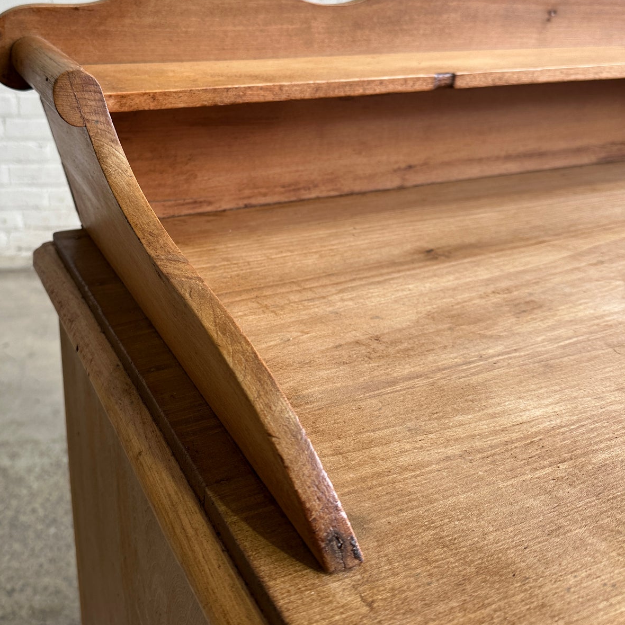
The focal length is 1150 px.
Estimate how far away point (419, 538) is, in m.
0.511
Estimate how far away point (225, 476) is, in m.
0.548
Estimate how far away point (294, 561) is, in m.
0.498
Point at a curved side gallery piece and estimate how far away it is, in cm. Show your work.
Pixel: (185, 305)
Edge pixels: (18, 40), (348, 567)
Apparent span = sqrt((348 - 18)^2 + (567 - 40)^2) = 622 px
Actual span: about 30.0 cm
Depth = focal length * actual span / apparent span = 1150 * 30.0 / 622 = 55.5 cm
